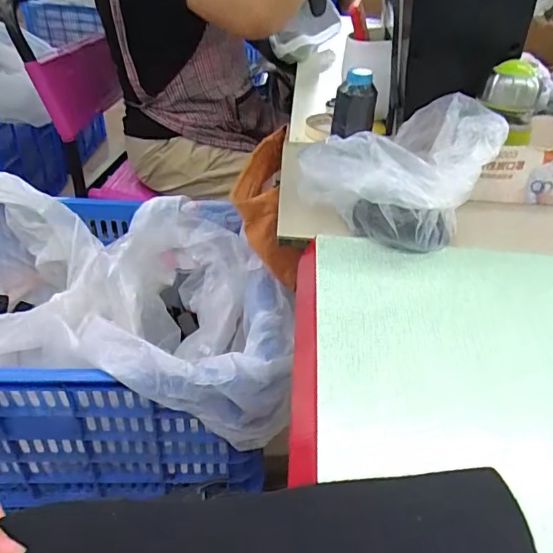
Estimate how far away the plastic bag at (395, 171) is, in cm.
52.6
